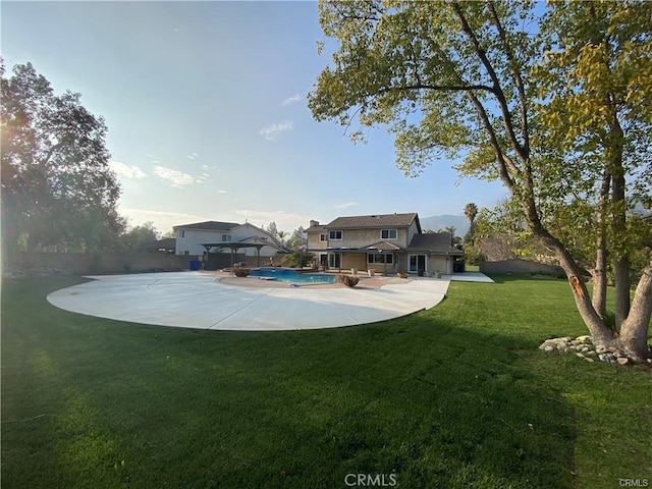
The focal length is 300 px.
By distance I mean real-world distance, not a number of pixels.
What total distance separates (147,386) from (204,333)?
275 centimetres

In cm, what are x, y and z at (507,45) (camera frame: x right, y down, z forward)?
(365, -400, 608)

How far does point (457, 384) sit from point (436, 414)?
106 centimetres

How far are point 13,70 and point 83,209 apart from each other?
30.0ft

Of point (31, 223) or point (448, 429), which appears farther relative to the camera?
point (31, 223)

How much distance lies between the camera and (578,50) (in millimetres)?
4617

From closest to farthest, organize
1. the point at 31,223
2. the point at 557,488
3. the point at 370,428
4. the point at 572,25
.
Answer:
the point at 557,488, the point at 370,428, the point at 572,25, the point at 31,223

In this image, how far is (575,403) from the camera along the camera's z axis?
4035mm

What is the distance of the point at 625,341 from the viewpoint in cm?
562

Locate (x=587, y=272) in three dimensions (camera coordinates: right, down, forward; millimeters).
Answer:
(6658, 714, 7707)

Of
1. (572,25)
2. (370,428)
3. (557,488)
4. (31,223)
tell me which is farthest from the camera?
(31,223)

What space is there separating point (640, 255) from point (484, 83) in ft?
14.8

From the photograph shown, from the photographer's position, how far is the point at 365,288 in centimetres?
1644

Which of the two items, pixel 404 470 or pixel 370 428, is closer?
pixel 404 470

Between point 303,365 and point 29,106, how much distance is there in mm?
26207

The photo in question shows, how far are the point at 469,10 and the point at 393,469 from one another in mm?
7783

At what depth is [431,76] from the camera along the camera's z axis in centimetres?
652

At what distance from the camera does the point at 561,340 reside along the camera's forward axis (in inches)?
260

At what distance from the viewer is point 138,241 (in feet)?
153

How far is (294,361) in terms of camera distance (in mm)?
5242

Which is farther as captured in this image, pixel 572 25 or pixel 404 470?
pixel 572 25

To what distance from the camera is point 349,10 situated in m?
6.58

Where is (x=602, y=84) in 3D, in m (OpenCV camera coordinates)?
(3.57, -2.07, 3.90)
